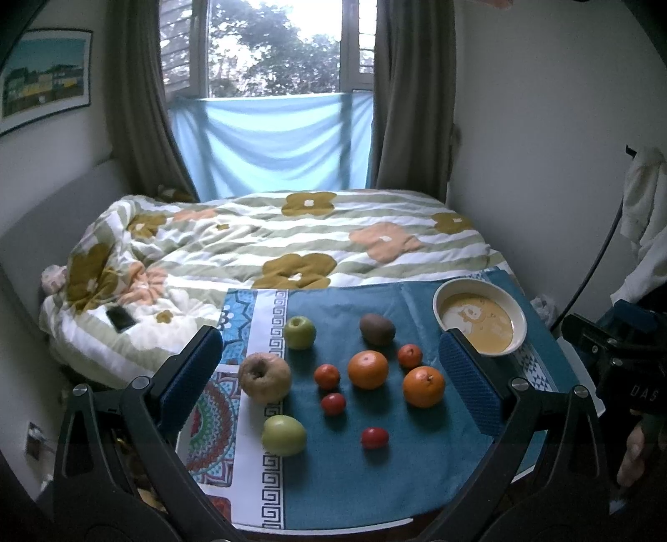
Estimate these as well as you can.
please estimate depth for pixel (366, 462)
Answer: Depth: 23.7 cm.
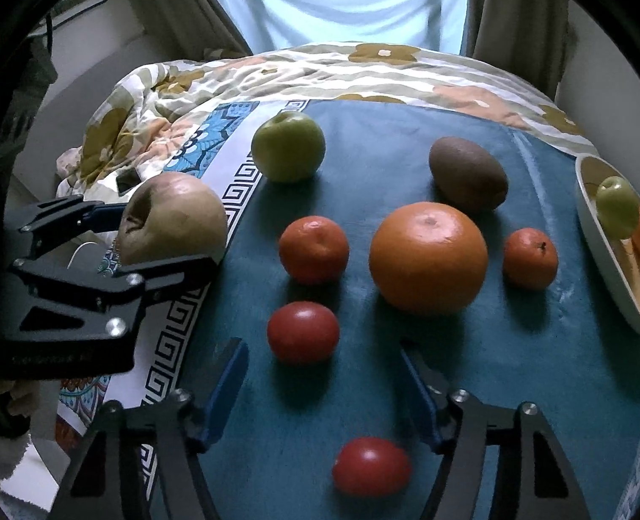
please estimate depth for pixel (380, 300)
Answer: Depth: 13.5 cm.
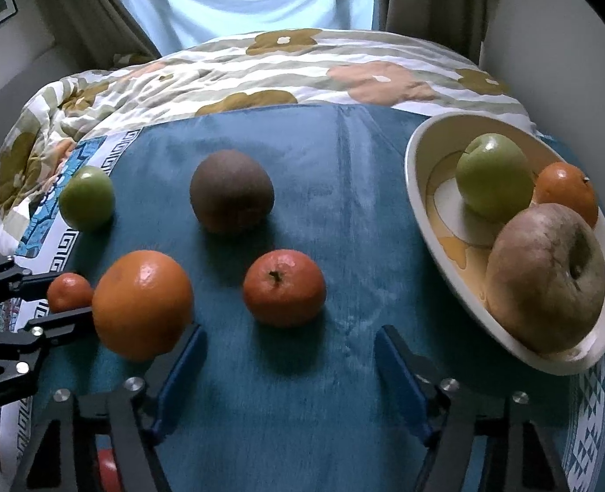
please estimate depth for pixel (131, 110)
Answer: Depth: 67.4 cm.
